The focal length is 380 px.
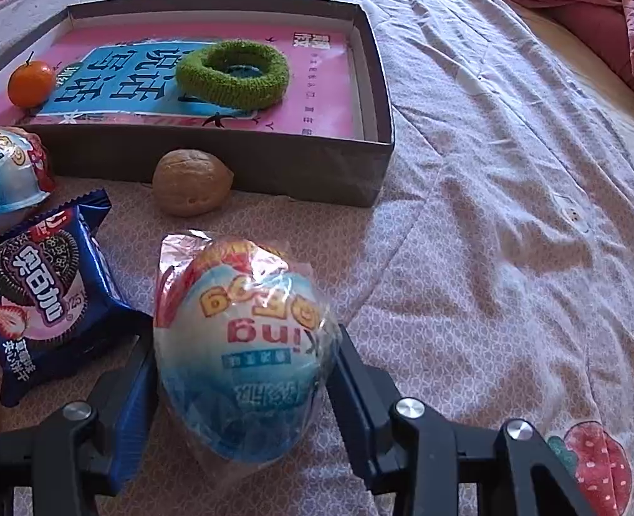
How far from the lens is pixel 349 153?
16.4 centimetres

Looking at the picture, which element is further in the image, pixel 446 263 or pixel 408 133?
pixel 408 133

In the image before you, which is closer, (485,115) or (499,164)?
(499,164)

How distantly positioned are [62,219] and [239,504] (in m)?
0.120

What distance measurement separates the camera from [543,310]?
0.528 feet

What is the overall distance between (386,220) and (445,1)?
44.1cm

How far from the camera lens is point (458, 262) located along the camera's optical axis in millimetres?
170

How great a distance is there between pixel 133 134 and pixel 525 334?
0.643 feet

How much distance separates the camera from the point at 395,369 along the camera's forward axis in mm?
137

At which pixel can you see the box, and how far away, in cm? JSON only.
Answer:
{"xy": [313, 161], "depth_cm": 16.7}

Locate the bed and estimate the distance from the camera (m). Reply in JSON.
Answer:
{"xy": [500, 239], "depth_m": 0.179}

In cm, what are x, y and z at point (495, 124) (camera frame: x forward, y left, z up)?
(24.2, -13.2, 9.1)

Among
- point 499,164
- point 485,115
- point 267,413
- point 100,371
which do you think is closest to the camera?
point 267,413

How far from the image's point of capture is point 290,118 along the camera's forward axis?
0.700ft

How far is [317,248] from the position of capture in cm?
16.5

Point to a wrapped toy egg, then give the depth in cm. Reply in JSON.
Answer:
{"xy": [245, 351], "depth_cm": 8.7}

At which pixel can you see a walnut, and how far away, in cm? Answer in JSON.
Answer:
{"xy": [192, 183], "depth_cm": 14.9}

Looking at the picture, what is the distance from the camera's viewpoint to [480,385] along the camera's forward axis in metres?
0.134

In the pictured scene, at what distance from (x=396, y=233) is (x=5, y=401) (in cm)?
17.9

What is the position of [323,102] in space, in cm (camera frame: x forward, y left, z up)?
(22.8, -0.7, 9.7)

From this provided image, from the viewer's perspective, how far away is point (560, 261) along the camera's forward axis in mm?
180
